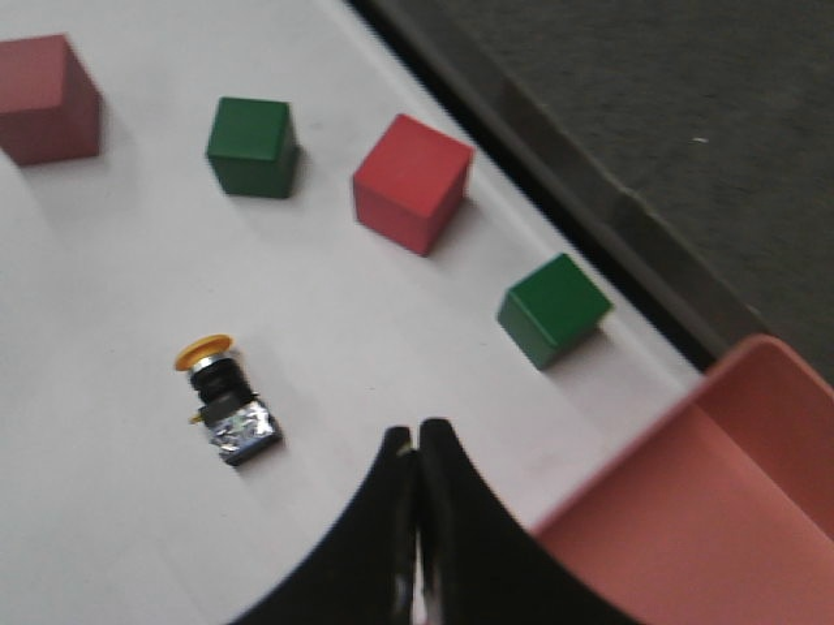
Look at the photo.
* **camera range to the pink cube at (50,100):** 0.427 m.
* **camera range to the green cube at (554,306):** 0.394 m.
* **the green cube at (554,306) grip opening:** 0.064 m.
